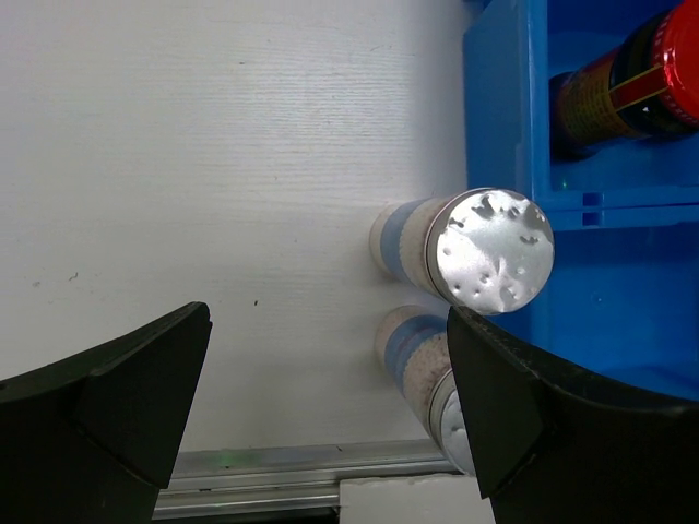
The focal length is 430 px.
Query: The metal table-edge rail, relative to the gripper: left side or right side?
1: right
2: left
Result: 2: left
